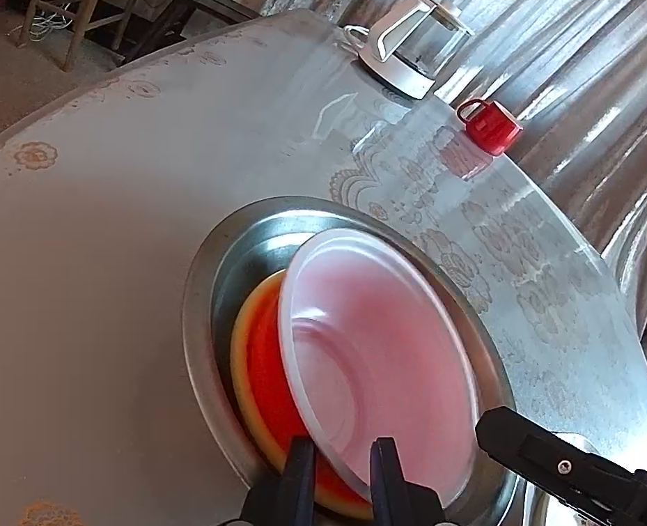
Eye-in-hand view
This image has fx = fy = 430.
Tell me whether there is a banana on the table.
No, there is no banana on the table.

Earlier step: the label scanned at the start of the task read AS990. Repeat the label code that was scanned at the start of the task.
AS990

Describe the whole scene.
A pink bowl and an orange bowl sit inside a large metal bowl on a table with a shiny, floral-patterned covering. A red mug and a white kettle-like container with a clear section stand near the far edge, beside a silvery curtain. Black gripper fingers reach in from the bottom of the view.

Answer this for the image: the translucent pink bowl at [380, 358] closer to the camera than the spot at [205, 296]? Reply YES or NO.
NO

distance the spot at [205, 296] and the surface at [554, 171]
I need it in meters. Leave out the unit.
1.985

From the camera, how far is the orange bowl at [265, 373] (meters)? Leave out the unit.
0.124

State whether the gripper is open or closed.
The gripper is open, with a gap between its two black fingers.

